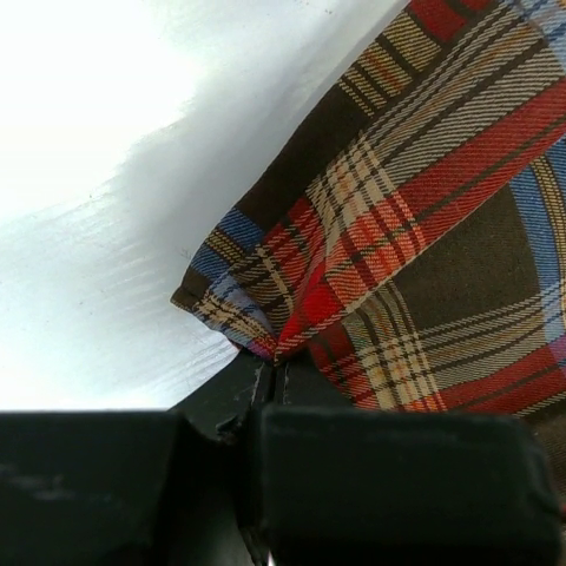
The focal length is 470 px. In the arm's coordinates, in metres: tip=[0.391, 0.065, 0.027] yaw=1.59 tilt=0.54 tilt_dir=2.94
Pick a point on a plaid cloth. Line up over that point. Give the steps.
Plaid cloth: pixel (513, 212)
Where the gripper would land: (277, 323)
Error right in the picture ≈ 0.072 m
Error up in the picture ≈ 0.041 m
Picture right, in the arm's axes = (cos(yaw), sin(yaw)) = (cos(1.59), sin(1.59)) = (-0.019, 1.000)
Picture up, in the arm's axes = (-sin(yaw), cos(yaw)) = (-1.000, -0.019)
Move = error right * picture right + error up * picture up = 0.072 * (-0.019, 1.000) + 0.041 * (-1.000, -0.019) = (-0.042, 0.071) m
New position = tip + move = (0.391, 0.065) + (-0.042, 0.071) = (0.349, 0.136) m
Length of the move = sqrt((-0.042)^2 + 0.071^2) = 0.082 m
Lined up before the move (within 0.02 m)? 0.082 >= 0.02, so no
